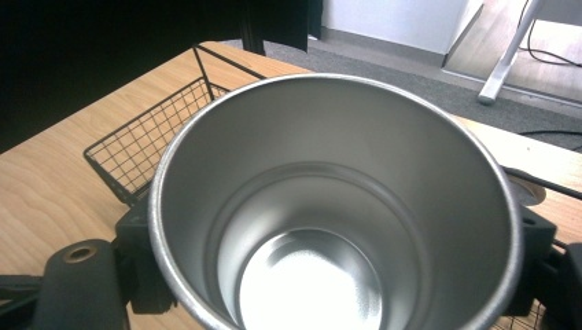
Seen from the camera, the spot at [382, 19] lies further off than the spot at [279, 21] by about twenty-nine centimetres.
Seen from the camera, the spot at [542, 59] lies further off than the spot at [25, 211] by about one hundred twenty-six centimetres.
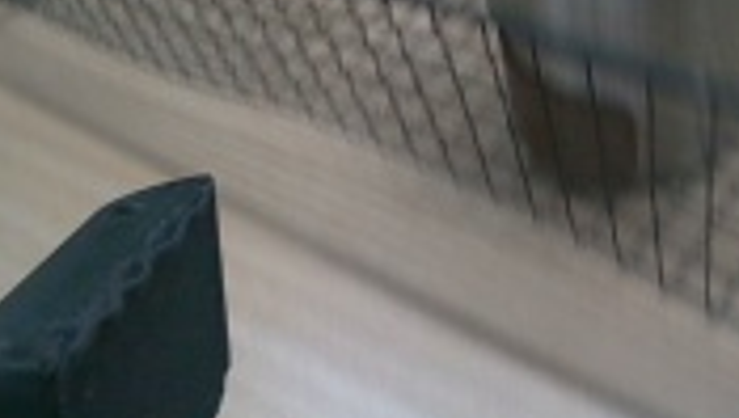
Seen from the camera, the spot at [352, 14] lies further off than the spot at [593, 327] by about eleven centimetres.
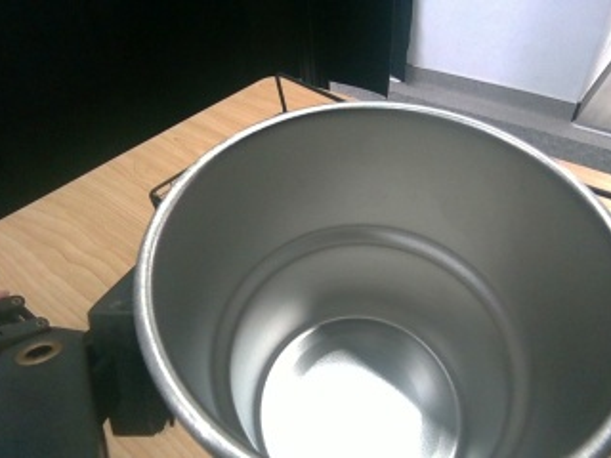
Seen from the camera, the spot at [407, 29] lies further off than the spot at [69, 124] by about seventy-five centimetres.
